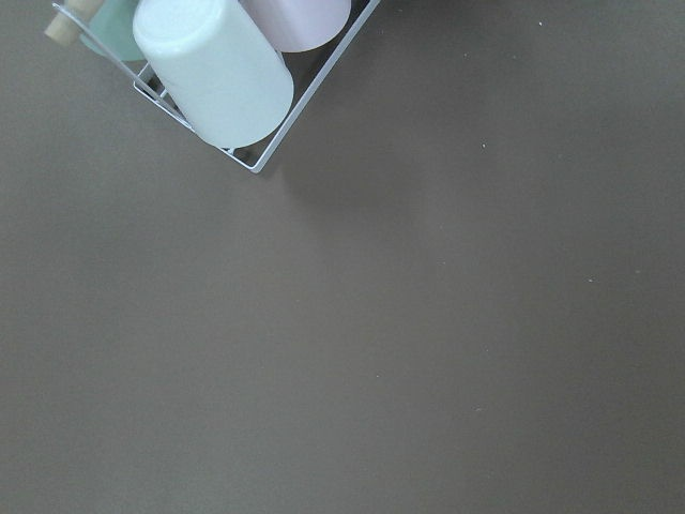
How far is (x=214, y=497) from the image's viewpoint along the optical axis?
398 millimetres

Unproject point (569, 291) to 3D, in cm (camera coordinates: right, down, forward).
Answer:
(17.4, 2.4, 38.1)

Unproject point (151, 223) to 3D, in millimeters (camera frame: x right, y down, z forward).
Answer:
(-162, -31, 421)

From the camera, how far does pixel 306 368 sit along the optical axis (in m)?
0.399

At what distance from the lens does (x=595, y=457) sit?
1.214ft

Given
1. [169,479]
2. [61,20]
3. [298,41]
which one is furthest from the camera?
[169,479]

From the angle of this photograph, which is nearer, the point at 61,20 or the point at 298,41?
the point at 61,20

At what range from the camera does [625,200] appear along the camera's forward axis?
15.11 inches

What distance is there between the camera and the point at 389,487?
0.385 m

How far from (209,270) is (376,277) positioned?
0.138 m

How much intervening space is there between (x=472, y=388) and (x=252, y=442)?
18.0 centimetres

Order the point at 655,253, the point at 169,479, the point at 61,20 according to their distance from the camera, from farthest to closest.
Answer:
the point at 169,479 → the point at 655,253 → the point at 61,20

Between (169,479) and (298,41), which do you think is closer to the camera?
(298,41)

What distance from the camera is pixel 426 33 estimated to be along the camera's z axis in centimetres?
41.0

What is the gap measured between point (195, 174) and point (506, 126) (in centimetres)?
25.9

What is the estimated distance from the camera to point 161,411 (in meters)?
0.408

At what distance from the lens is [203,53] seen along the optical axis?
0.264m

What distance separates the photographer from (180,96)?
0.966 feet

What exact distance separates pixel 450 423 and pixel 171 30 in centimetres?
32.5

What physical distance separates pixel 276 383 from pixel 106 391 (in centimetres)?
14.4

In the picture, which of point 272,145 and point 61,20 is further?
point 272,145

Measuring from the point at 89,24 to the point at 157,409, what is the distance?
0.287 metres

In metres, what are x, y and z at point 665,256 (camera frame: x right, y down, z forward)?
(0.244, -0.003, 0.377)
